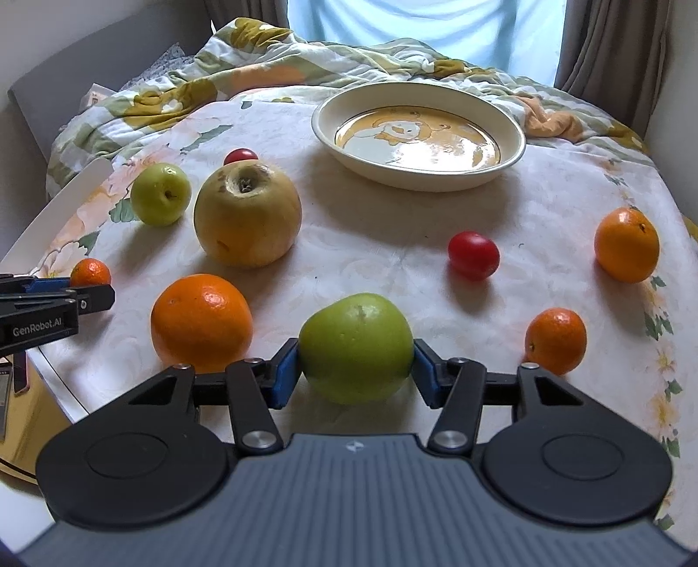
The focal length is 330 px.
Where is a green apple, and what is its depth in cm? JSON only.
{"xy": [354, 347], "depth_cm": 11.1}
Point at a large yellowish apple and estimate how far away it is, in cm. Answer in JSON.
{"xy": [248, 213], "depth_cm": 17.0}
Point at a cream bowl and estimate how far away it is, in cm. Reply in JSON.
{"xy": [357, 101], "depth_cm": 31.4}
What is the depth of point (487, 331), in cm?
16.9
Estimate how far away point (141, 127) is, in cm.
73.8
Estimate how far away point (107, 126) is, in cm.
68.2
